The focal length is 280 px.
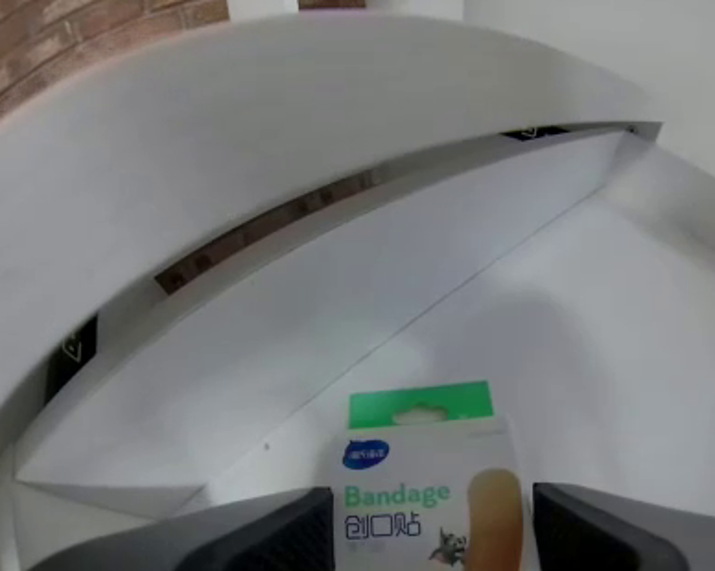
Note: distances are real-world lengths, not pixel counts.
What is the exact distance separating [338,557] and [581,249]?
280 mm

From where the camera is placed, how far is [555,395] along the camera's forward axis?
0.119 m

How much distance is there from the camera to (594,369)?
0.123 metres

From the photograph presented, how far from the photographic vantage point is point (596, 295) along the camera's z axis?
0.535 ft

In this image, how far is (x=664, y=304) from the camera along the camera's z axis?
0.472 ft

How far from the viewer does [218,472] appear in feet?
0.426

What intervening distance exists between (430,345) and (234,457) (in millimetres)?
128

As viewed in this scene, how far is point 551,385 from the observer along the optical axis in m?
0.123

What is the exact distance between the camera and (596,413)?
0.104m

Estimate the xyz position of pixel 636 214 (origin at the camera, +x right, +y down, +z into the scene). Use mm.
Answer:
(329, -110, 238)

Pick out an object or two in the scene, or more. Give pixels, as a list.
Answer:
- bandage pack (424, 500)

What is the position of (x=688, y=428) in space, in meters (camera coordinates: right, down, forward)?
(0.196, 0.078, 0.077)

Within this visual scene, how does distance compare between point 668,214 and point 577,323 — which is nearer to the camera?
point 577,323

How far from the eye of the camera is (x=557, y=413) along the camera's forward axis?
11.1 cm

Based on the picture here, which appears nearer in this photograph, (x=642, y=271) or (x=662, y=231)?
(x=642, y=271)

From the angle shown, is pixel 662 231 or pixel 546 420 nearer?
pixel 546 420

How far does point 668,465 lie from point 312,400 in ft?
0.696

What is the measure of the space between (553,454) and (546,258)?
0.160 m
